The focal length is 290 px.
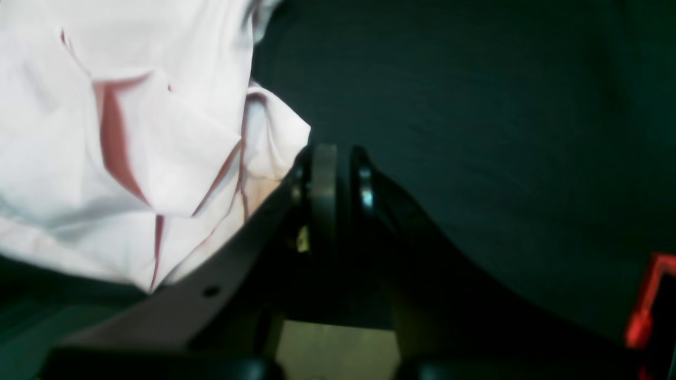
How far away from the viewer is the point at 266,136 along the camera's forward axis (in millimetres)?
152

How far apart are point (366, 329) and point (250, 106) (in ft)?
0.490

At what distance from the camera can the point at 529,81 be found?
156 millimetres

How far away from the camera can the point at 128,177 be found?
15.0 cm

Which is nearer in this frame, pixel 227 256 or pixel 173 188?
pixel 227 256

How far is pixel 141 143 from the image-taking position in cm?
14.9

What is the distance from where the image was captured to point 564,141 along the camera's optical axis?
0.159 metres

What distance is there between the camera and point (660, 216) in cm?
16.2

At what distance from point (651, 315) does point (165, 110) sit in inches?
11.91

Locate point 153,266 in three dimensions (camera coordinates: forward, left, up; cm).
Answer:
(15.3, 9.8, -4.0)

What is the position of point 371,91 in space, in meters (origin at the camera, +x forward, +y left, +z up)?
(0.159, -0.018, 0.055)

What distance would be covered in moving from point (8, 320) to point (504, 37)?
0.363m

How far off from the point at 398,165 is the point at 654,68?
14.6 cm

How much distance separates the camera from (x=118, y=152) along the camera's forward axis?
0.149 metres

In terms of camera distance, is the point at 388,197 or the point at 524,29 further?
the point at 524,29

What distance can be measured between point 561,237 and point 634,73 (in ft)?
0.316

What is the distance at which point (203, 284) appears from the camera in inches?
2.34

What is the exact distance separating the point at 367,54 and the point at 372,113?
31 mm

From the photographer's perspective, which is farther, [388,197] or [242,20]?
[242,20]

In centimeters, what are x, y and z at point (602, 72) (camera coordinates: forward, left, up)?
(15.3, -14.2, 6.3)

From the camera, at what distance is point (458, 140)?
161 millimetres
